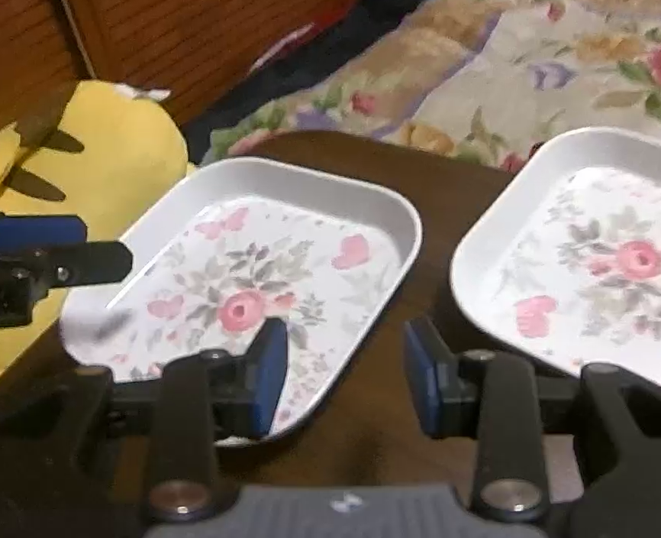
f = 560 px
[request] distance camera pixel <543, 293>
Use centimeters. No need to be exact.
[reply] 22
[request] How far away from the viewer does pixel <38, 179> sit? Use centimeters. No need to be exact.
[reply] 54
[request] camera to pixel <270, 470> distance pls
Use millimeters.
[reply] 194
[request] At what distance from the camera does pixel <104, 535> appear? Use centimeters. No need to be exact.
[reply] 5
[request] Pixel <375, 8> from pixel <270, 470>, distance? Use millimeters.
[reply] 931
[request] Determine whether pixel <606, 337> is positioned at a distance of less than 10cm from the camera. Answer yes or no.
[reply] No.
